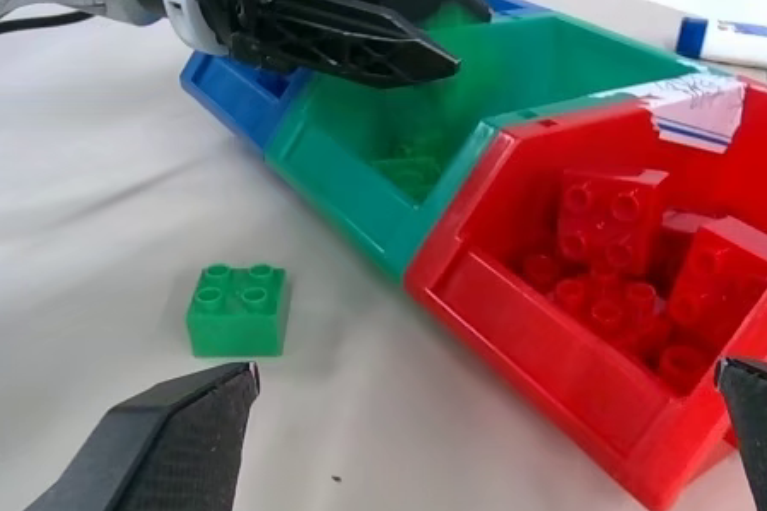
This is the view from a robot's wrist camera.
is the red block located at x=610, y=212 thinner than 0.02m across
(yes/no)
Answer: No
How far does the red block located at x=610, y=212 lie from the point of view of this shot? Tell me briefly.
Answer: About 0.22m from the camera.
